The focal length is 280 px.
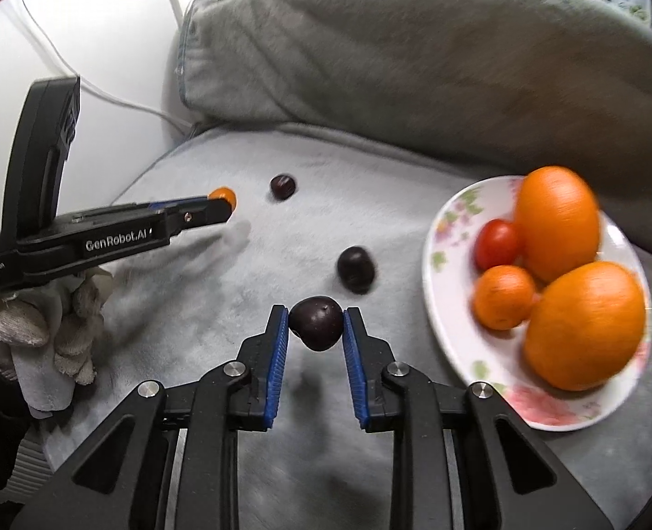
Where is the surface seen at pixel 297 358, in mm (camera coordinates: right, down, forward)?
(-16, 55, 159)

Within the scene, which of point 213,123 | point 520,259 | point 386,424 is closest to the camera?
point 386,424

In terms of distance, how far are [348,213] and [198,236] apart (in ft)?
0.444

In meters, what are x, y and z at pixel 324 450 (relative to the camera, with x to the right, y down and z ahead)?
(0.001, 0.096, 0.123)

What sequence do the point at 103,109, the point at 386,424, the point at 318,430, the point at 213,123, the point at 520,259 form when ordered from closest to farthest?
the point at 386,424 → the point at 318,430 → the point at 520,259 → the point at 103,109 → the point at 213,123

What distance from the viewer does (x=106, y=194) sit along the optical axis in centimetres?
30.7

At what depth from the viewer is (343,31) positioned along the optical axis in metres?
0.180

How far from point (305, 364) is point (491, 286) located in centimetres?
11.1

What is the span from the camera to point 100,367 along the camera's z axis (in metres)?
0.163

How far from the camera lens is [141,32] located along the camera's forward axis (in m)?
0.230

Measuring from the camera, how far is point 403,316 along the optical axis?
16.5 cm

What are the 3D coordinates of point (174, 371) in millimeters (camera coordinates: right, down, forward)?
(-100, 74, 160)

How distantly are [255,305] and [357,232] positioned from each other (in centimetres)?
9.1

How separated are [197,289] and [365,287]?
0.126 metres

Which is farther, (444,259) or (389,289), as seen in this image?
(389,289)

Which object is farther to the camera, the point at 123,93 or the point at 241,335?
the point at 123,93

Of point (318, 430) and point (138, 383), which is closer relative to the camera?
point (318, 430)

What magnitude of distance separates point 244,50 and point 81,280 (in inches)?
12.31

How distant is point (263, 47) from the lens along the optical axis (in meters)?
0.244

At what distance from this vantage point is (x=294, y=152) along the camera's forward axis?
0.959 feet

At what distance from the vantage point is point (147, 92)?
0.294 m

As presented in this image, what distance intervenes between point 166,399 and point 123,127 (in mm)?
402

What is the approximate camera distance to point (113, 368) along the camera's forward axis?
0.531ft
